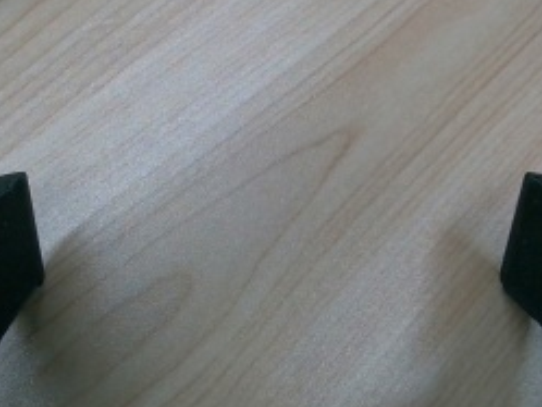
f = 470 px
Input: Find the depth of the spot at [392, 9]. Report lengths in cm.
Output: 12.7
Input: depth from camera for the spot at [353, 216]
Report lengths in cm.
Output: 10.4
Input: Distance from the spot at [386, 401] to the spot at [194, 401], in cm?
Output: 3.6
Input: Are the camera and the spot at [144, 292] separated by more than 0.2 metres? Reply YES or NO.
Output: NO
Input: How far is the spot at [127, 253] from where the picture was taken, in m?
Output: 0.097
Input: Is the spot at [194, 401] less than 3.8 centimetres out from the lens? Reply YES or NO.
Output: NO
